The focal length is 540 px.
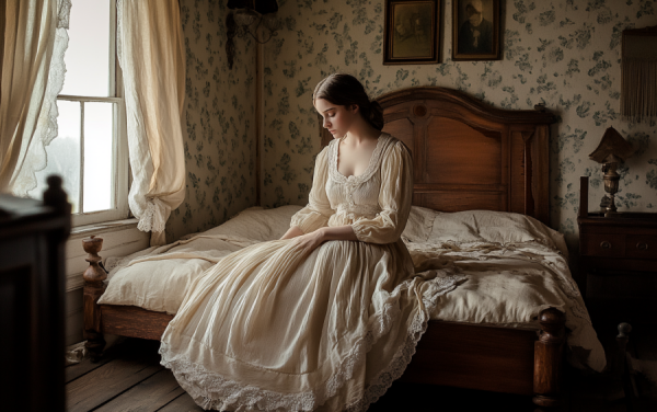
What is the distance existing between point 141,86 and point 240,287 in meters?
1.41

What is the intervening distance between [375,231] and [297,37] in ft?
8.68

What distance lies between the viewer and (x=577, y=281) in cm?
361

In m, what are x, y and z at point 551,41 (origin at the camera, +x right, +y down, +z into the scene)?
(1.54, -1.14, 3.75)

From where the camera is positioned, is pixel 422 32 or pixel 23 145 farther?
pixel 422 32

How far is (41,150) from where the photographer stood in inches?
87.3

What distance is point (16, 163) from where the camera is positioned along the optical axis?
6.96 ft

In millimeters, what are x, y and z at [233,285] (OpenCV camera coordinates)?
(-355, 297, 2027)

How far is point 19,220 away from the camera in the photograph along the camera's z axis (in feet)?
2.38

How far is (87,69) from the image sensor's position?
9.00ft

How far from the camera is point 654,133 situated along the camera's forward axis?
3.59 meters

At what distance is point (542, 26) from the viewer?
148 inches

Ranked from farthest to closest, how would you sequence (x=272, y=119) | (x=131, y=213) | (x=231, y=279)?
(x=272, y=119) → (x=131, y=213) → (x=231, y=279)

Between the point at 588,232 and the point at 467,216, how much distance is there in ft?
2.41

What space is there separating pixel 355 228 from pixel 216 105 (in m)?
2.12

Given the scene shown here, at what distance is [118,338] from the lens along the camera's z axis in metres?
2.88

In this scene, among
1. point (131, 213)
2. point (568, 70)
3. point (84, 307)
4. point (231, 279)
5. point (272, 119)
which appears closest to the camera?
point (231, 279)

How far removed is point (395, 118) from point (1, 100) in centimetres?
260

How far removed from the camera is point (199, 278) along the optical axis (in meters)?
2.25

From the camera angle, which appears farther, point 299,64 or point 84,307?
point 299,64

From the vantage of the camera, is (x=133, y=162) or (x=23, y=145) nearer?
(x=23, y=145)

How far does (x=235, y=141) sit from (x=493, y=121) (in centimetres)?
189

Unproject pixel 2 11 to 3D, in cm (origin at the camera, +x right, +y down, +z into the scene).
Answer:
(-122, -73, 203)
